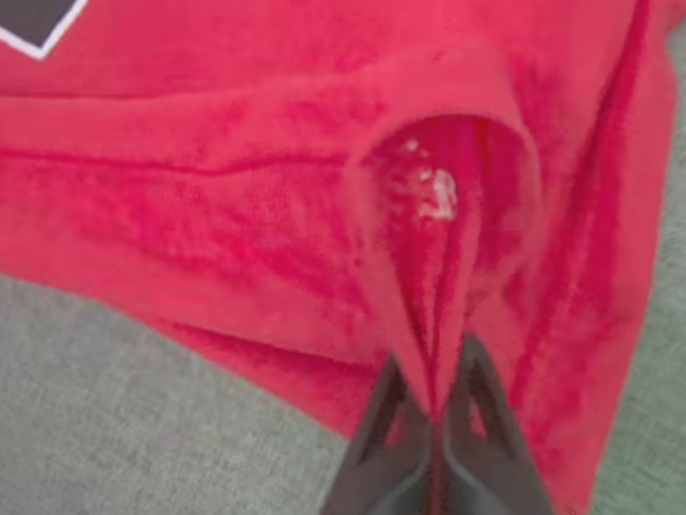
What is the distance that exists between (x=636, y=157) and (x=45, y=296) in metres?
0.133

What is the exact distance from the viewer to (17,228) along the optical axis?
0.533 feet

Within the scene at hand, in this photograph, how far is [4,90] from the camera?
16.5 cm

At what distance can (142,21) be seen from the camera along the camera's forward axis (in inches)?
6.12

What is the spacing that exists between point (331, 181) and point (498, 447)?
0.225 ft

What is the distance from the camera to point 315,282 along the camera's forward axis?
137mm

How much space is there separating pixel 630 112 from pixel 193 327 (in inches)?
3.87

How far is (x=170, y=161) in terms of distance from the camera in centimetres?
14.8

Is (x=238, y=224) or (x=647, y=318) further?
(x=238, y=224)

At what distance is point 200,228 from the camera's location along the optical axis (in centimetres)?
14.7

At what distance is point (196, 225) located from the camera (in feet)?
0.484

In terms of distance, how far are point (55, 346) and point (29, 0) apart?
82mm

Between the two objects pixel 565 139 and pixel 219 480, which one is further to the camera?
pixel 219 480

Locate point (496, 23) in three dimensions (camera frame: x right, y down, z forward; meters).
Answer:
(0.030, -0.045, 0.127)

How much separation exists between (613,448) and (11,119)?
14.7 cm

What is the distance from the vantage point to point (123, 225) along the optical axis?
154mm

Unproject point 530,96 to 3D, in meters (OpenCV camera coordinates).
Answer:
(0.034, -0.030, 0.121)

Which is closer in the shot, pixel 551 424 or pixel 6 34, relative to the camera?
pixel 551 424

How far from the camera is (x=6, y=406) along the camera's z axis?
0.556 feet

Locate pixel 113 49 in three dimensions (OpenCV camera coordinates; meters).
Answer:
(-0.052, -0.047, 0.157)

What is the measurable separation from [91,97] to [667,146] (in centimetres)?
12.3
